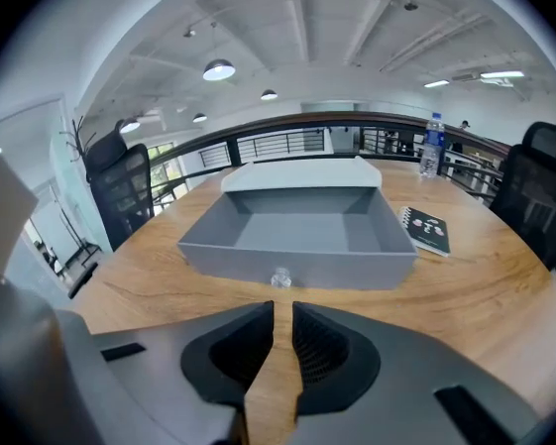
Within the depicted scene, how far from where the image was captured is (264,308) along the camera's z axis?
0.091 m

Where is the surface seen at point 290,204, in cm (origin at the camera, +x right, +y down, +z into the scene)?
(2.1, -2.9, 24.2)

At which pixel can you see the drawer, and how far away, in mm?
[294,233], 215 mm

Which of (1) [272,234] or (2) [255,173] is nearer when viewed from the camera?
(1) [272,234]

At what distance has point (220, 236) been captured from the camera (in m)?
0.208

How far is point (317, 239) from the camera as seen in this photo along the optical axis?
0.198 m

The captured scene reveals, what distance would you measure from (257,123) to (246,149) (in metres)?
6.011

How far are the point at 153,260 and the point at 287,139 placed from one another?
622.7 centimetres

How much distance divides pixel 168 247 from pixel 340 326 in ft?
0.982

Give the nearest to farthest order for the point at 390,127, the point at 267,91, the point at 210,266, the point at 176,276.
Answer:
the point at 210,266 < the point at 176,276 < the point at 390,127 < the point at 267,91

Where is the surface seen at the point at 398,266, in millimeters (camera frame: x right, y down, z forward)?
(103, 36, 101)

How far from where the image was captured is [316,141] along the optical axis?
5.190 m

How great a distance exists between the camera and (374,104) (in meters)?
3.903

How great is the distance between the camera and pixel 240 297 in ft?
0.482

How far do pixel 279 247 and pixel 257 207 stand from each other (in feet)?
0.310

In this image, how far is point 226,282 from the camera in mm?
165

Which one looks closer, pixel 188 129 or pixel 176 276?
pixel 176 276

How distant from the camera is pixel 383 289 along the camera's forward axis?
0.124 m

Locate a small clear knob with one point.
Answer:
(281,276)
